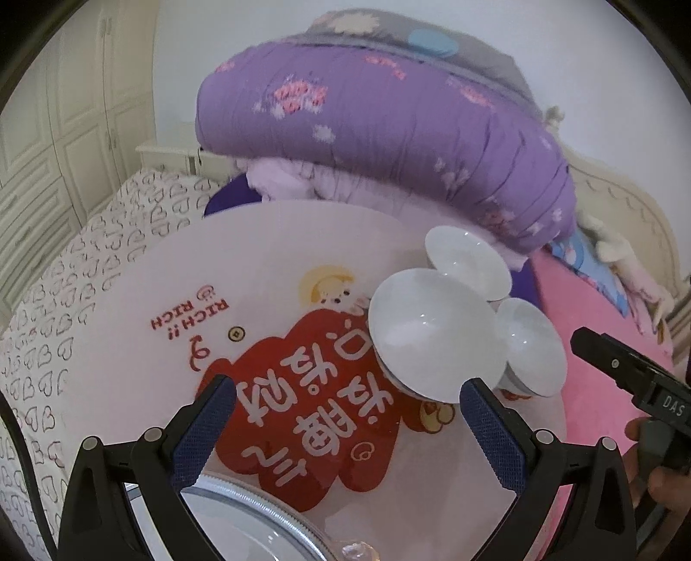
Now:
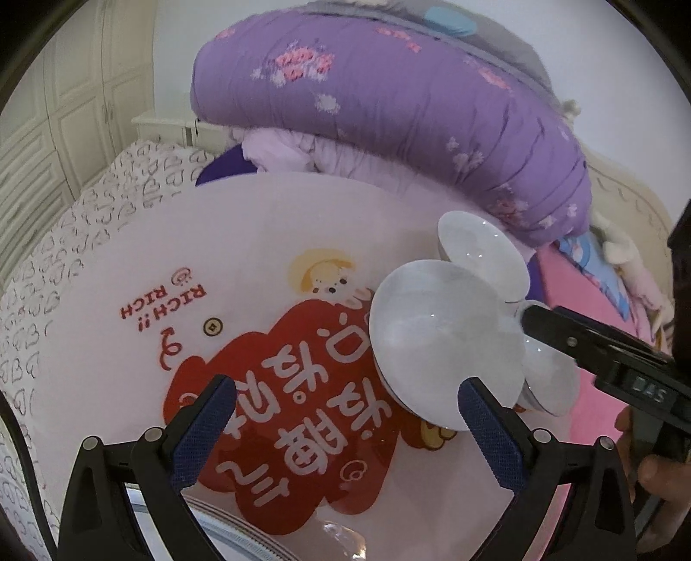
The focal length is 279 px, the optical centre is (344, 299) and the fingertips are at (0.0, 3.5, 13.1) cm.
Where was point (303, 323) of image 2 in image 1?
[314, 328]
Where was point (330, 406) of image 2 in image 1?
[340, 396]
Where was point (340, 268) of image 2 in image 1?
[343, 281]
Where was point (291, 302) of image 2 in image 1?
[303, 311]
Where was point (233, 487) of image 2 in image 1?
[257, 469]
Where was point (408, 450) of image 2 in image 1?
[410, 433]
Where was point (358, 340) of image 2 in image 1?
[361, 341]
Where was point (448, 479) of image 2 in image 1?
[448, 460]
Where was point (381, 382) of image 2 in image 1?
[384, 375]
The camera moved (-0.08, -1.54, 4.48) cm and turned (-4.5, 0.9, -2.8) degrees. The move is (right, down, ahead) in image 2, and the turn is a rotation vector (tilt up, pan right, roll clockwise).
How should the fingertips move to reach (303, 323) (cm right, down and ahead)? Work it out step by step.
In image 1: (314, 328)
Lens distortion: small
Corrected for the turn = (314, 328) rotated by (4.5, -0.9, 2.8) degrees = (309, 304)
Disparity in y = 304 − 323 = -19 px
Pixels from centre = 304 − 299 = 5 px
Depth = (focal length × move down − pixels from centre × move ahead) ÷ disparity = (279 × (-1.54) − 5 × 4.48) ÷ (-19) = (-429.66 − 22.4) ÷ (-19) = -452.06 ÷ (-19) = 23.8 cm
Right of the camera = (x − centre x) × depth ÷ focal length = (303 − 344) × 23.8 ÷ 279 = -3.5 cm
Down from the camera = (y − centre y) × depth ÷ focal length = (323 − 299) × 23.8 ÷ 279 = 2.0 cm
Offset = (right, down, depth) − fingertips = (-3.5, 2.0, 23.8) − (0.0, 3.5, 13.1) = (-3.5, -1.5, 10.7) cm
If I closed now, would that point be between the fingertips? no
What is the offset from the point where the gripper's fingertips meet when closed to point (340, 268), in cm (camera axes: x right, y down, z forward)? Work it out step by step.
In image 1: (343, 281)
Lens distortion: small
Corrected for the turn = (343, 281) rotated by (4.5, -0.9, 2.8) degrees = (340, 259)
Disparity in y = 259 − 268 = -9 px, too small to triangulate
Depth by eye ≈ 30.0 cm
Right of the camera = (x − centre x) × depth ÷ focal length = (340 − 344) × 30.0 ÷ 279 = -0.4 cm
Down from the camera = (y − centre y) × depth ÷ focal length = (268 − 299) × 30.0 ÷ 279 = -3.3 cm
Offset = (right, down, depth) − fingertips = (-0.4, -3.3, 30.0) − (0.0, 3.5, 13.1) = (-0.4, -6.8, 16.9) cm
If I closed now, would that point be between the fingertips? no
